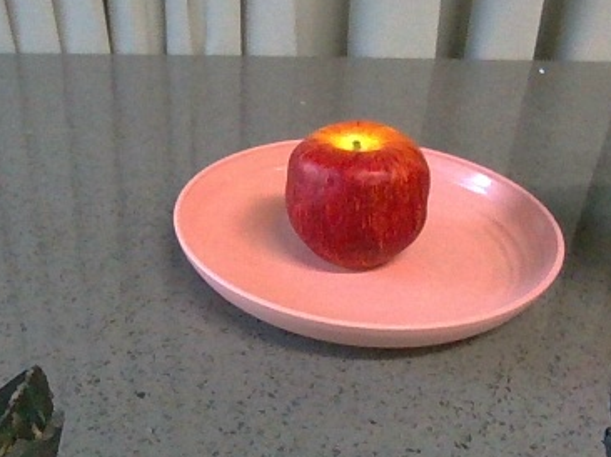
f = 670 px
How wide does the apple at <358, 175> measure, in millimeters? About 67 mm.
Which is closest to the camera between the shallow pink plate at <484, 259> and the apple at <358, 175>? The apple.
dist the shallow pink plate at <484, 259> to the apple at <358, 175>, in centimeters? About 9.5 cm.
